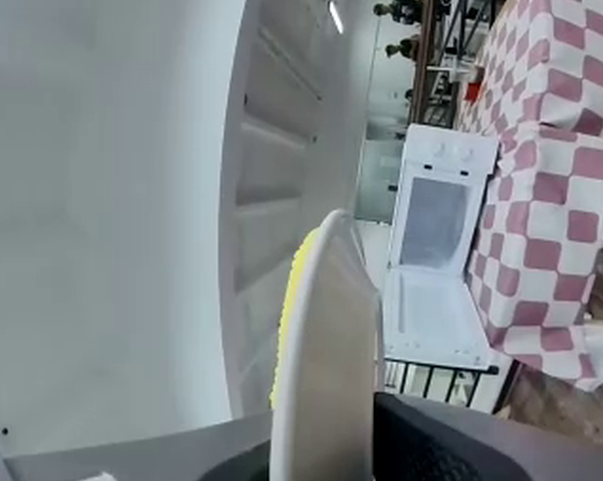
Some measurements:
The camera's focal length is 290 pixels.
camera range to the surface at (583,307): 0.458 metres
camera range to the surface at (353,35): 4.804 metres
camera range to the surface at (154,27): 1.917 metres
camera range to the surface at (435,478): 0.062 metres
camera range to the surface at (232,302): 2.286 metres
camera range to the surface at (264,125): 4.306 metres
